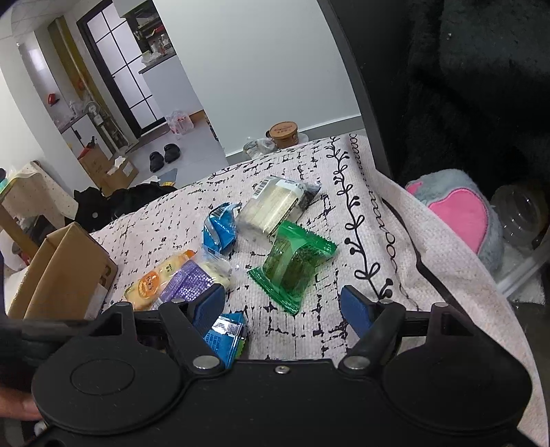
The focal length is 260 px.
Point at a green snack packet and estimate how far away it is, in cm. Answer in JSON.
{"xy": [298, 250], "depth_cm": 19.9}
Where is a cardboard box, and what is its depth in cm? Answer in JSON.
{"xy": [69, 273], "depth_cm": 24.4}
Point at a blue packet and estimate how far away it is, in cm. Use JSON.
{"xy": [218, 230], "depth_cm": 24.7}
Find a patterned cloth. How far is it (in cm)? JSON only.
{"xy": [375, 231], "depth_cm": 19.2}
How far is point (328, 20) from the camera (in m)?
0.183
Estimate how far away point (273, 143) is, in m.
1.241
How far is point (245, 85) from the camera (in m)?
1.136
